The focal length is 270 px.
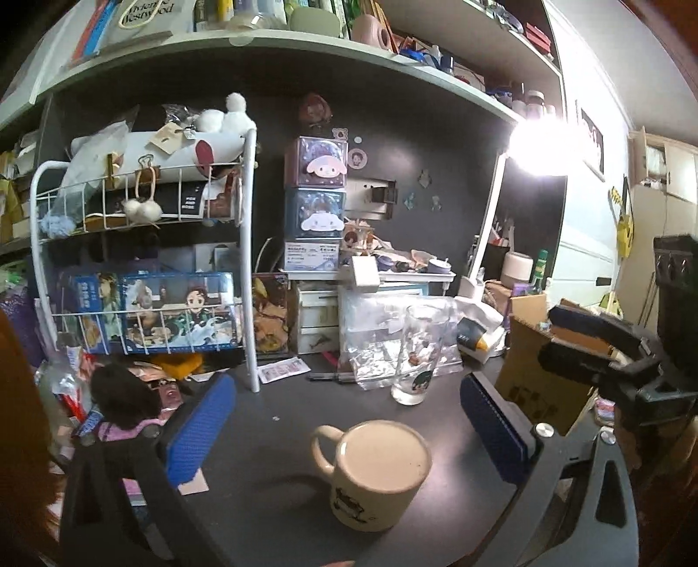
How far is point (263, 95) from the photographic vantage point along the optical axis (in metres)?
0.423

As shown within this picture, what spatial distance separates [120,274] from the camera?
0.903ft

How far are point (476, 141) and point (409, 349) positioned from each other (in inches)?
25.92

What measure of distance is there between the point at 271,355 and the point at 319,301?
131 millimetres

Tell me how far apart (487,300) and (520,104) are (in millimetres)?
525

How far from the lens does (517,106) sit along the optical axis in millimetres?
416

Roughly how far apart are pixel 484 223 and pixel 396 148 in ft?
0.888

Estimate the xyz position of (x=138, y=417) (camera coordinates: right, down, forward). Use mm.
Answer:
(-249, 146, 219)

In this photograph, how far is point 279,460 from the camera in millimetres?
262

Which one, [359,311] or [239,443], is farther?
[359,311]

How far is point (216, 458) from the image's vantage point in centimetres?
24.4

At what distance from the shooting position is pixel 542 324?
1.225ft

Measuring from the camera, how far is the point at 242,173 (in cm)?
26.3

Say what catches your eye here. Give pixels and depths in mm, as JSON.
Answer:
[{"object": "dark desk", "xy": [271, 436], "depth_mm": 294}, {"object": "tan cup", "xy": [371, 471], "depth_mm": 170}]

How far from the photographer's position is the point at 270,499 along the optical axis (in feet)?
0.688

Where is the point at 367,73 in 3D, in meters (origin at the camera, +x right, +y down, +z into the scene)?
(0.032, -0.366, 0.327)

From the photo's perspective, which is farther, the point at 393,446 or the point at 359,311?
the point at 359,311

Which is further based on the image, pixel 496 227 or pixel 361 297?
pixel 496 227
